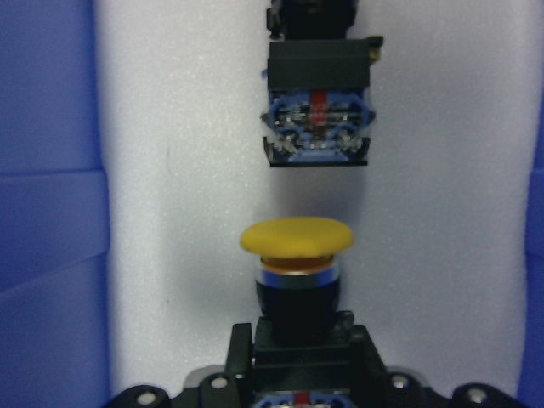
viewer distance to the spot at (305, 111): 0.126m
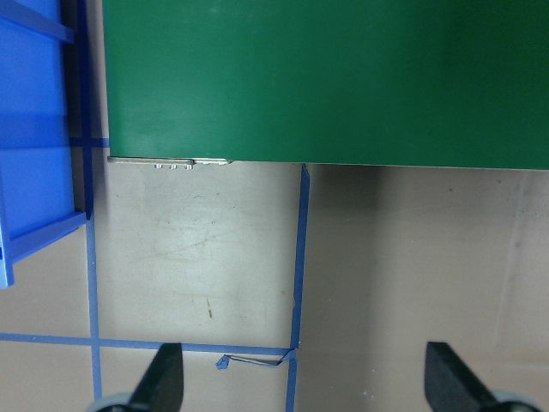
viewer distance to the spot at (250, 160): 0.363m
